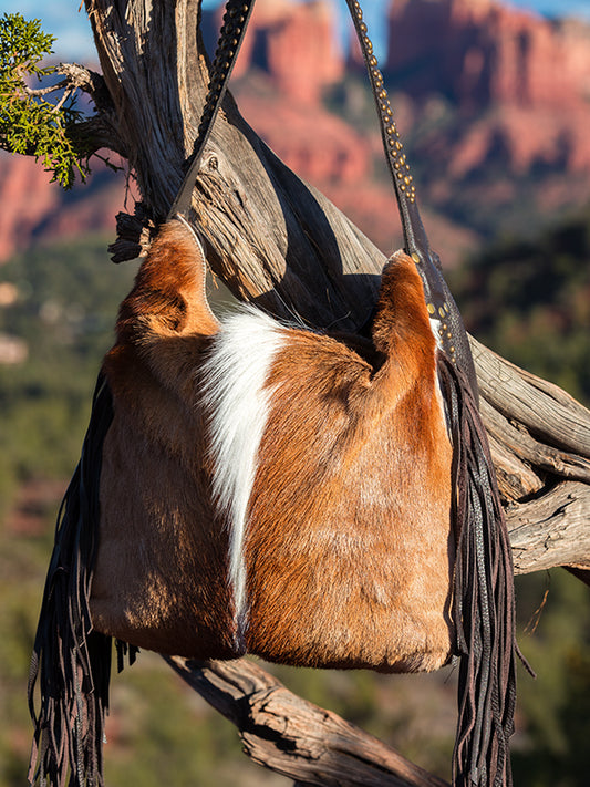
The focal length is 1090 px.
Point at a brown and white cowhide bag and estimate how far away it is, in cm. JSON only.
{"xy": [273, 479], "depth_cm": 107.3}
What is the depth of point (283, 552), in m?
1.067
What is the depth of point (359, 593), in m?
1.069
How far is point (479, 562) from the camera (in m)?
1.126
